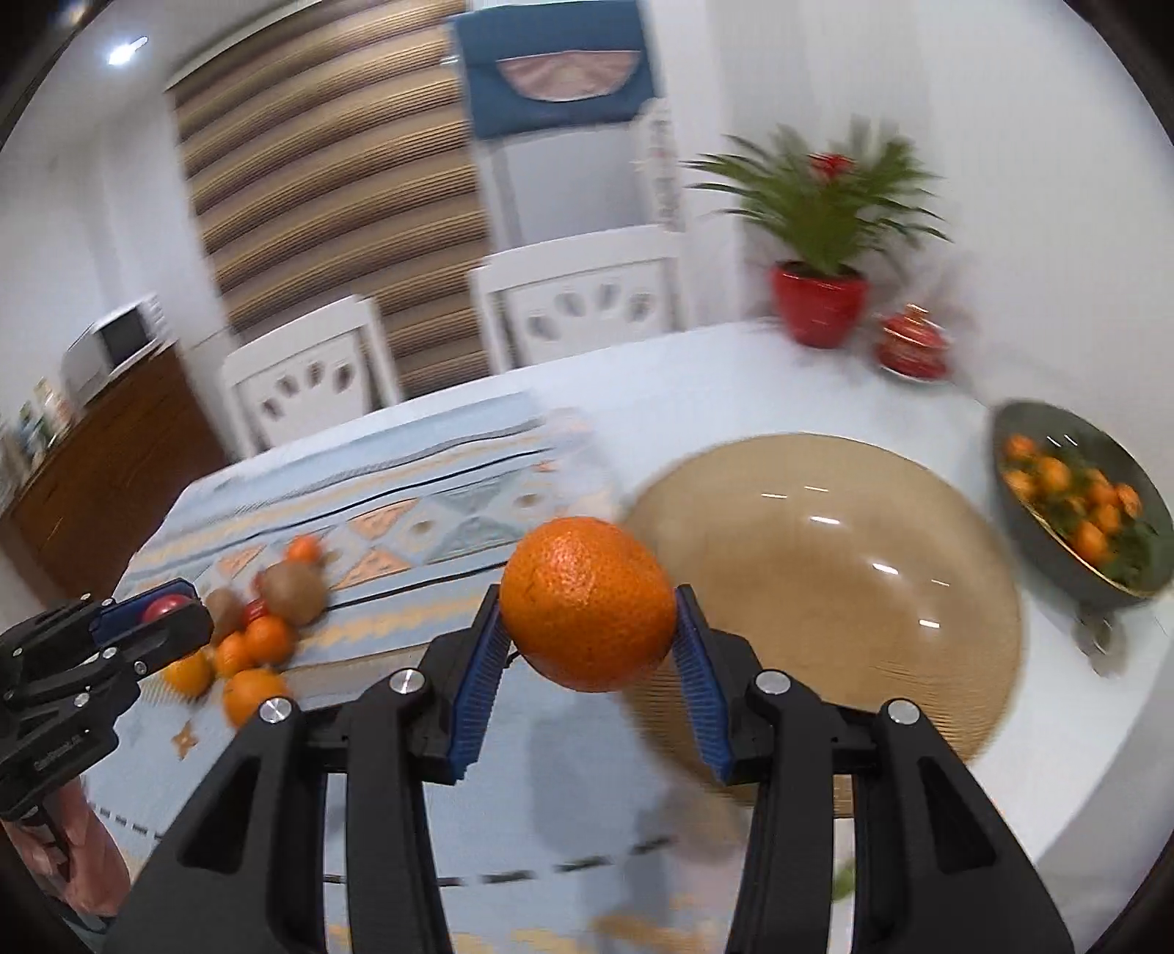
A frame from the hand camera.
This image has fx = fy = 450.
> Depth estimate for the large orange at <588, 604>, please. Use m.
0.093 m
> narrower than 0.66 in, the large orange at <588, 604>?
no
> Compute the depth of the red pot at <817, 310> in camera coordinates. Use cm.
53.5 cm
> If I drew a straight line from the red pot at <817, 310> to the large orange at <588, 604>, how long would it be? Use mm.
605 mm
